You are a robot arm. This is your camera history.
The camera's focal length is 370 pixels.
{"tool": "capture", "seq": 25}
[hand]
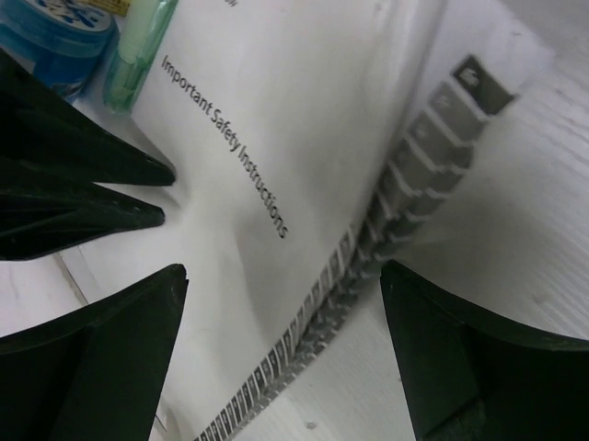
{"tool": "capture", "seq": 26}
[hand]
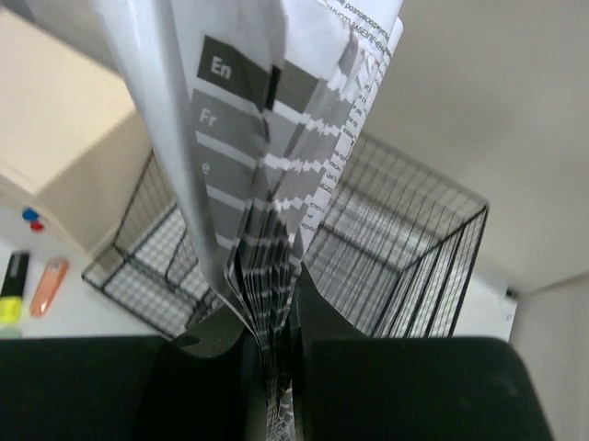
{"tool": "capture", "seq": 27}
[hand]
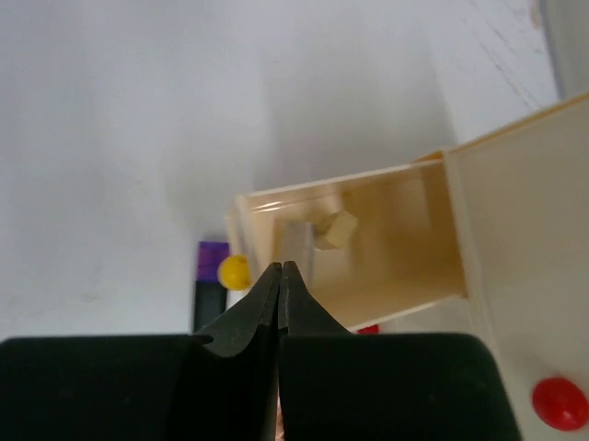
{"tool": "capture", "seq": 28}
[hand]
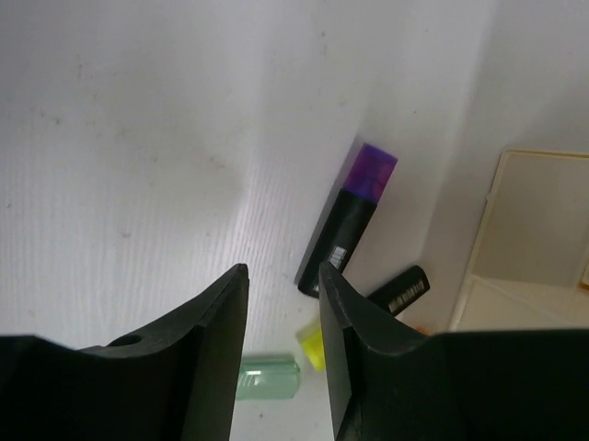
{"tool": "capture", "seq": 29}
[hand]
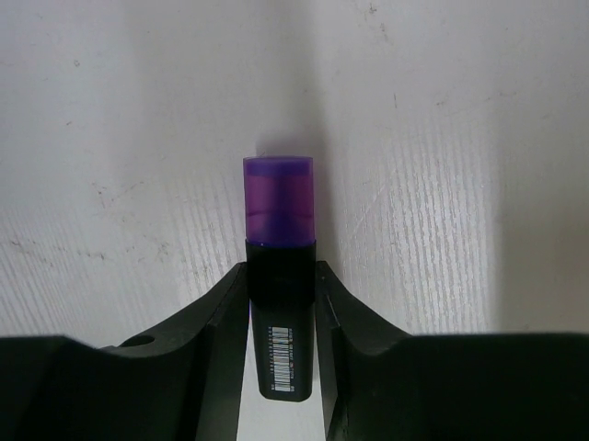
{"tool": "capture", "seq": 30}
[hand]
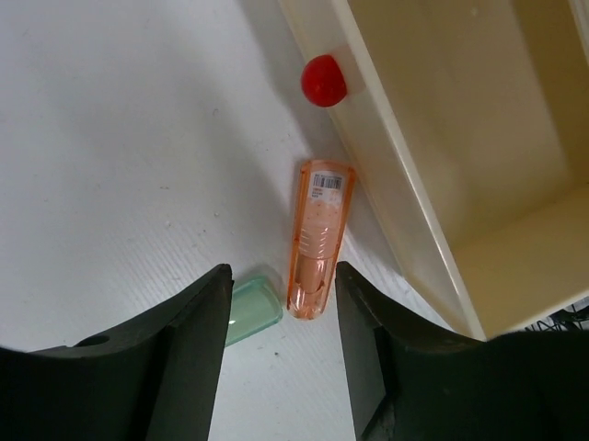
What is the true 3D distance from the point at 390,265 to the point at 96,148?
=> The vector from the point at 390,265 to the point at 96,148 has a length of 6.4 in.
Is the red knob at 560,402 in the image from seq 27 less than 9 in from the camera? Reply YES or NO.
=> YES
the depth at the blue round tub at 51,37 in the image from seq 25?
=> The scene depth at the blue round tub at 51,37 in the image from seq 25 is 7.7 in.
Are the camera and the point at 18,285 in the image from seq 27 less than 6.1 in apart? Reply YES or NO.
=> NO
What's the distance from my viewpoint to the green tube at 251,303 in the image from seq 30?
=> From the lens, the green tube at 251,303 in the image from seq 30 is about 7.2 in away.
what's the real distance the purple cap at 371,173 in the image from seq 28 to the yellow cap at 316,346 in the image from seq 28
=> The distance of the purple cap at 371,173 in the image from seq 28 from the yellow cap at 316,346 in the image from seq 28 is about 4.8 in.
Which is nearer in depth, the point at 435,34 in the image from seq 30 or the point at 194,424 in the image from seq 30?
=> In the comparison between the point at 435,34 in the image from seq 30 and the point at 194,424 in the image from seq 30, the closer to the camera is the point at 194,424 in the image from seq 30.
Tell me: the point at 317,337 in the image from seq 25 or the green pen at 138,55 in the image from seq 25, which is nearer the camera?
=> For the point at 317,337 in the image from seq 25 versus the green pen at 138,55 in the image from seq 25, closer to the camera is the point at 317,337 in the image from seq 25.
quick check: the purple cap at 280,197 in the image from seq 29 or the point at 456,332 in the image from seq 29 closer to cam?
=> The nearer to the camera, of the purple cap at 280,197 in the image from seq 29 and the point at 456,332 in the image from seq 29, is the purple cap at 280,197 in the image from seq 29.
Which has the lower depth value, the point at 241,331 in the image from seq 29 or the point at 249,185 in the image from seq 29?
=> Between the point at 241,331 in the image from seq 29 and the point at 249,185 in the image from seq 29, the one that comes first in depth is the point at 241,331 in the image from seq 29.
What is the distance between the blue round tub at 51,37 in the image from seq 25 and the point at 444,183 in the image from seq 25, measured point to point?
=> The actual distance between the blue round tub at 51,37 in the image from seq 25 and the point at 444,183 in the image from seq 25 is close to 8.5 in.
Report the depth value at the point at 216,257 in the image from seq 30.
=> From the look of it, the point at 216,257 in the image from seq 30 is 7.5 in from the camera.
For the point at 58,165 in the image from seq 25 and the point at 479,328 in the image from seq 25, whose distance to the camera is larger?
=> Depth comparison of the point at 58,165 in the image from seq 25 and the point at 479,328 in the image from seq 25: the farther is the point at 58,165 in the image from seq 25.
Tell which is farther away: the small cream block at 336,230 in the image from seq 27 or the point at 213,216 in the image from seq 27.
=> Given the small cream block at 336,230 in the image from seq 27 and the point at 213,216 in the image from seq 27, the farther one from the lens is the point at 213,216 in the image from seq 27.
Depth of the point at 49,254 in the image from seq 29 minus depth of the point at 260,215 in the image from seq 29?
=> The point at 49,254 in the image from seq 29 sits deeper in the scene than the point at 260,215 in the image from seq 29, by 1.4 in.
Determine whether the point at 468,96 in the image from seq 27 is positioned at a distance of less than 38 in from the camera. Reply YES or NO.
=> YES
